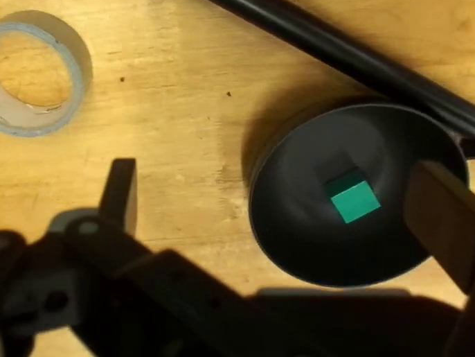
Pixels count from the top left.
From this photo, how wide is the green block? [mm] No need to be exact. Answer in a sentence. I'd estimate 34 mm.
